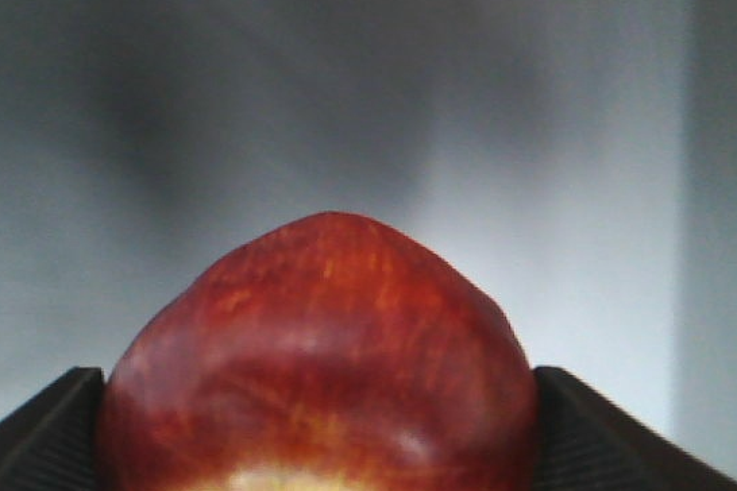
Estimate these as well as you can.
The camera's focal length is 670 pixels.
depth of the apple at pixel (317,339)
9.6 cm
